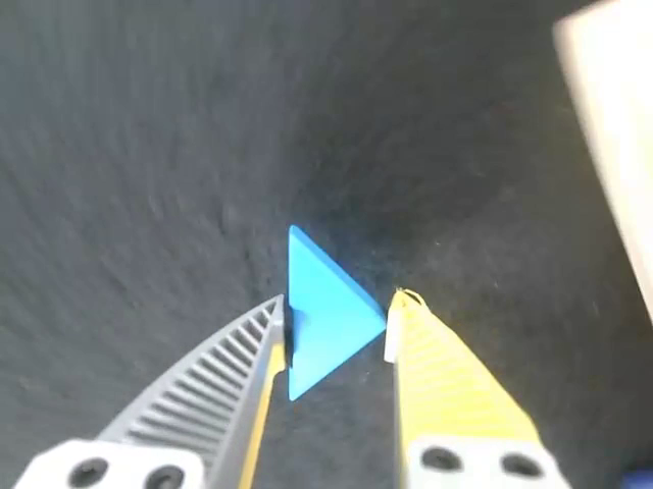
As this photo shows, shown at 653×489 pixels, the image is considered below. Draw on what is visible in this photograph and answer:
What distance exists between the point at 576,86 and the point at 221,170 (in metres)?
0.10

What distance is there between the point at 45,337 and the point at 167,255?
0.187 ft

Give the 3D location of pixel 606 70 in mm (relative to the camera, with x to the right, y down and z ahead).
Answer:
(76, -44, 122)

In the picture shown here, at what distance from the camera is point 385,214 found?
0.14 meters

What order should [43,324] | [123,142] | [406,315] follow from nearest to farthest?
[406,315] < [123,142] < [43,324]

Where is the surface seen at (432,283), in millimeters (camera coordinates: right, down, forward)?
(36, 14, 144)

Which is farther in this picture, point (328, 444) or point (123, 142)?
point (328, 444)

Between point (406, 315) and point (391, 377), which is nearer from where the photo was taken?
point (406, 315)

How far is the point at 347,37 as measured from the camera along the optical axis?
5.01 inches

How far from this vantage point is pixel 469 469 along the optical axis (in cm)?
7.1

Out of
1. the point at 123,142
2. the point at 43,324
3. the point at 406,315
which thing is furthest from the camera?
the point at 43,324

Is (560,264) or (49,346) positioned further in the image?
(49,346)

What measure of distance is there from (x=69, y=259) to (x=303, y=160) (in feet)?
0.28

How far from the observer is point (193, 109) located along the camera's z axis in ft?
0.45

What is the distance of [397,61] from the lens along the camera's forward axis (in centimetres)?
12.8

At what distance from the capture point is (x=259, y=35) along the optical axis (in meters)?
0.13

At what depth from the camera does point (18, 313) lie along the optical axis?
0.16 metres

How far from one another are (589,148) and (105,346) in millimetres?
164

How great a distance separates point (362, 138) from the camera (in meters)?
0.13

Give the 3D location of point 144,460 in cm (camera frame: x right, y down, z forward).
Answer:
(-2.6, 3.4, 7.1)

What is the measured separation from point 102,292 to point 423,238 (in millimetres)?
107

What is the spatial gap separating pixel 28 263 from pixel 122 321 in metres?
0.04

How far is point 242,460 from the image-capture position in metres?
0.09
